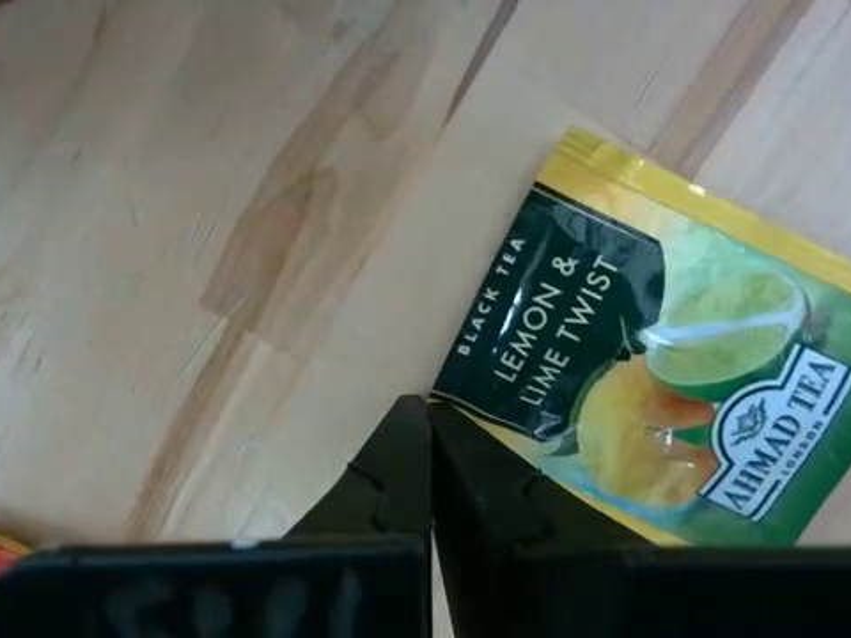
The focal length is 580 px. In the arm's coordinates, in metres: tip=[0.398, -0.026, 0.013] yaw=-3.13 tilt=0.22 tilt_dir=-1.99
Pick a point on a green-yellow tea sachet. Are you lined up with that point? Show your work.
Green-yellow tea sachet: at (674, 406)
Where the gripper would land: (431, 421)
Gap right in the image ≈ 0.044 m
Gap up in the image ≈ 0.003 m
Image right, in the arm's axes = (cos(yaw), sin(yaw)) = (cos(-3.13), sin(-3.13)) = (-1.000, -0.012)
Image up, in the arm's axes = (-sin(yaw), cos(yaw)) = (0.012, -1.000)
Move = gap right × image right + gap up × image up = 0.044 × (-1.000, -0.012) + 0.003 × (0.012, -1.000) = (-0.044, -0.004) m
Goal = tip + move = (0.398, -0.026) + (-0.044, -0.004) = (0.354, -0.030) m
Length of the move = √((-0.044)² + (-0.004)²) = 0.044 m
Lined up (within 0.02 m)? 0.044 ≥ 0.02, so no
